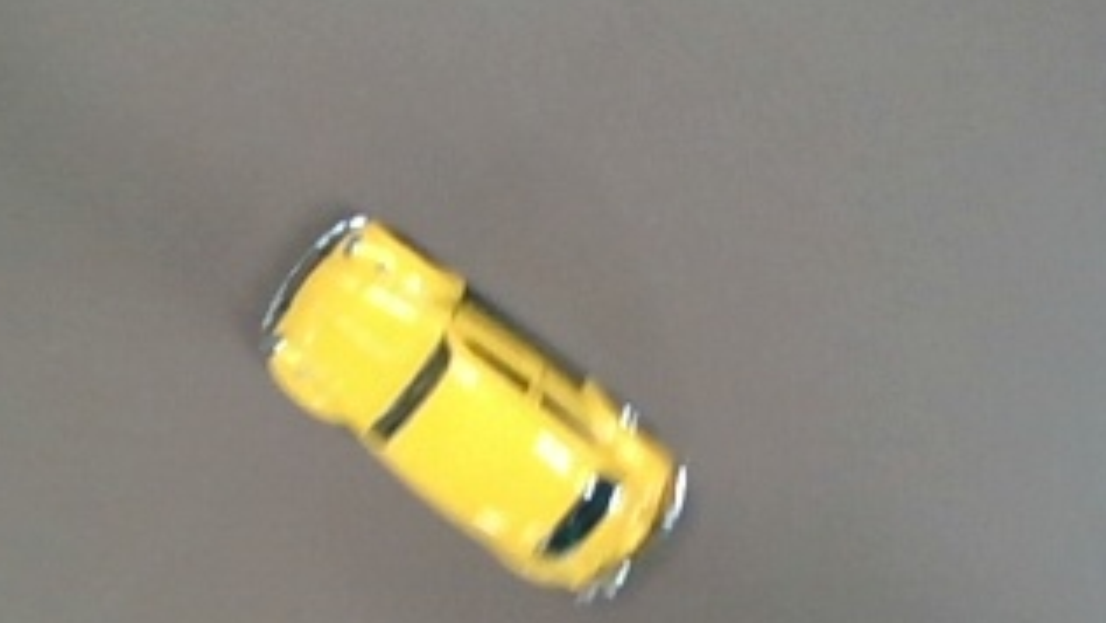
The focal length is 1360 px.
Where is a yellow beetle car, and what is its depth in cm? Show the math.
Pixel: (379, 341)
Opposite edges: (411, 488), (529, 336)
Span in pixels = sqrt((529 - 411)^2 + (488 - 336)^2) = 192 px
Actual span ≈ 4.6 cm
Distance = focal length * actual span / span in pixels = 1360 * 4.6 / 192 = 32.6 cm
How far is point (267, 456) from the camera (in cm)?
35.6
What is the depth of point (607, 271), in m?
0.339
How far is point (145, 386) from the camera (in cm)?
35.6
